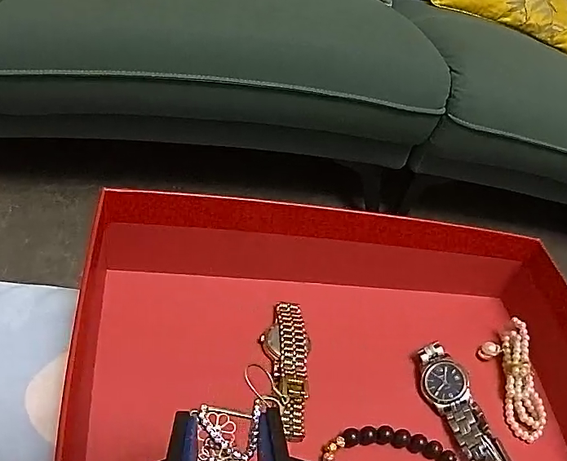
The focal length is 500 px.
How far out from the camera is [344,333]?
0.795 ft

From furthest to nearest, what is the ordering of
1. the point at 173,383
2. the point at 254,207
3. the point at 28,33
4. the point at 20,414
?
1. the point at 28,33
2. the point at 254,207
3. the point at 173,383
4. the point at 20,414

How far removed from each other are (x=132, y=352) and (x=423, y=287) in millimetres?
162

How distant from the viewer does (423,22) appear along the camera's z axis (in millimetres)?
879

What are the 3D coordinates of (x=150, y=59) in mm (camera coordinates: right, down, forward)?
(-170, -230, 630)

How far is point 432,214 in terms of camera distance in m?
1.071

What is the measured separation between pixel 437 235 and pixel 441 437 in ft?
0.334

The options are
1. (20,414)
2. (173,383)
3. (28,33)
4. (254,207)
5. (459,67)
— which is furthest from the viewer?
(459,67)

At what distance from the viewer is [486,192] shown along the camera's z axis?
122.0 centimetres

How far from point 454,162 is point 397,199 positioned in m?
0.163

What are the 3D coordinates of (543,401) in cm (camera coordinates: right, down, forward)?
(14.3, 8.6, 23.7)

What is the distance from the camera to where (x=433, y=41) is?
818mm

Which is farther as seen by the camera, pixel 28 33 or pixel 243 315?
pixel 28 33

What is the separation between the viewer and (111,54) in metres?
0.617

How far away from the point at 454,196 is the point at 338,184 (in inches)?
11.79

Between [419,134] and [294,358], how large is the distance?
0.644m

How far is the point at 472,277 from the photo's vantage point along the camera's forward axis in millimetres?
276

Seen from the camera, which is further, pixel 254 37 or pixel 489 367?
pixel 254 37

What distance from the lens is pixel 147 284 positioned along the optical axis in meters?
0.235

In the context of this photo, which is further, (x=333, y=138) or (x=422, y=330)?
(x=333, y=138)

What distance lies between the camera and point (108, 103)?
64.9 cm

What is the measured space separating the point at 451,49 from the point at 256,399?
780mm

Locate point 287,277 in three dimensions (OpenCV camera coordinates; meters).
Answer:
(0.002, 0.023, 0.256)
